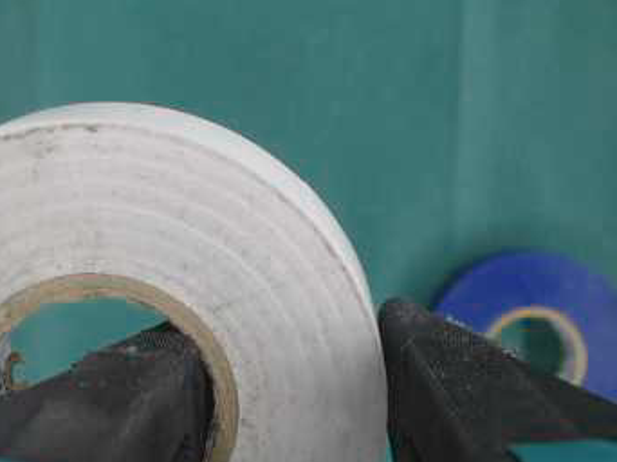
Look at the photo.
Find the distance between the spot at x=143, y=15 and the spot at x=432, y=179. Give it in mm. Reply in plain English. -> roughly 116 millimetres
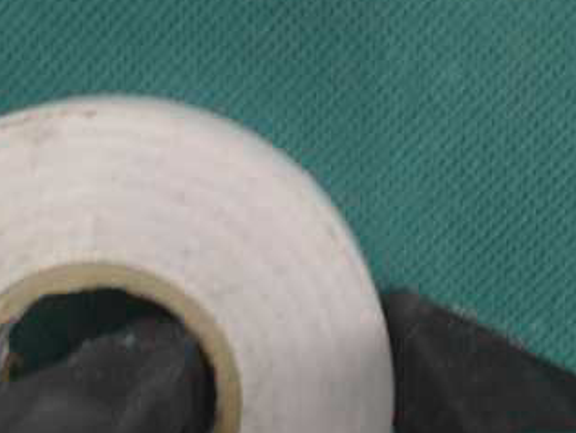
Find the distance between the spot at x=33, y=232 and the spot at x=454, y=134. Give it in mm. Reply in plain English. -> roughly 60 millimetres
